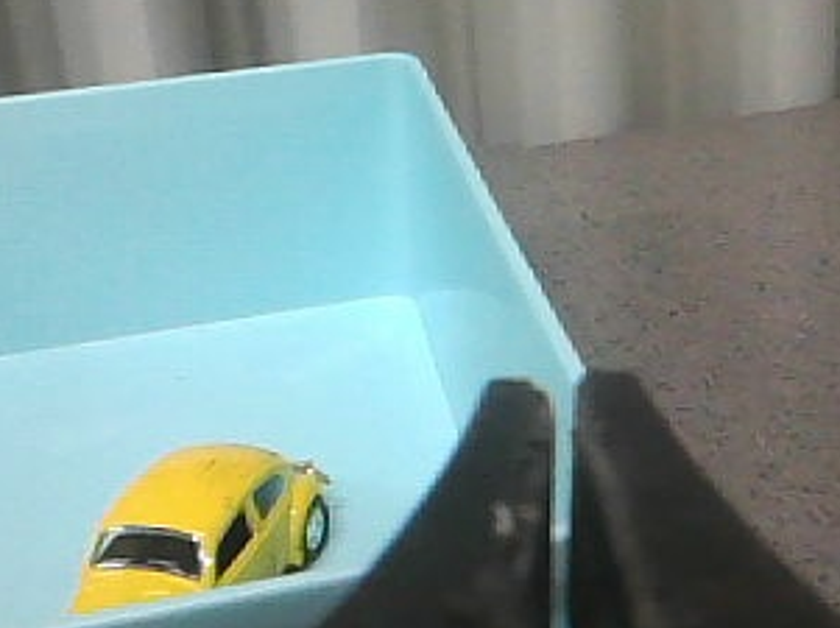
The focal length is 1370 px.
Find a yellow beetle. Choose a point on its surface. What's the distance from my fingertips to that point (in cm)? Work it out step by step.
Where the fingertips would meet: at (546, 542), depth ≈ 11.6 cm
Yellow beetle: at (219, 514), depth ≈ 35.4 cm
Ahead = object depth - fingertip depth = 35.4 - 11.6 = 23.8 cm
Right of the fingertips ≈ -8.5 cm
Down from the fingertips ≈ 6.0 cm
Distance = √(ahead² + right² + down²) = √(23.8² + (-8.5)² + 6.0²) = 26.0 cm
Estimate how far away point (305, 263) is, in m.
0.54
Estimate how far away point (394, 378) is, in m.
0.49
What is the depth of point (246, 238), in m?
0.53
